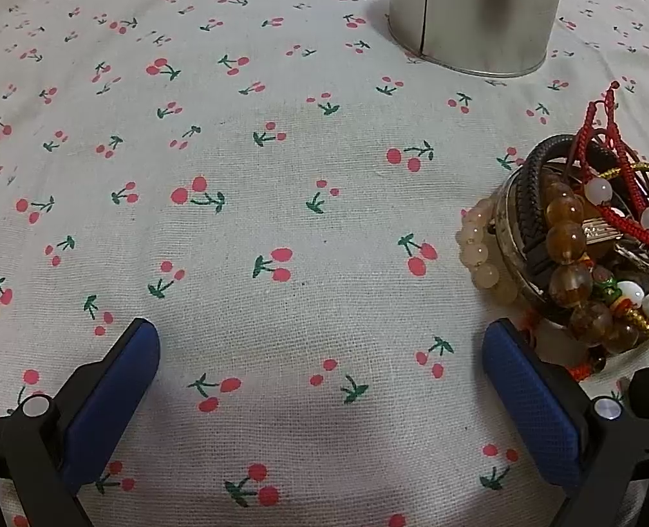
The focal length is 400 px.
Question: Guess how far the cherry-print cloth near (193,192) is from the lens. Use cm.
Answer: ~13.5 centimetres

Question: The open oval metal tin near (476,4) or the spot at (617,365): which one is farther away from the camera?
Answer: The open oval metal tin near (476,4)

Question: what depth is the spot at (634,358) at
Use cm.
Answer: ~10.1 centimetres

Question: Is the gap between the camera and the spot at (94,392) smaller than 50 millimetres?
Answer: No

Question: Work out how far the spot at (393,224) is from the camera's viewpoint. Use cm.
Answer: ~13.0 centimetres

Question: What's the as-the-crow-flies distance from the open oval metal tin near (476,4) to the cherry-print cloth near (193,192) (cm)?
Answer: ~15.1 centimetres

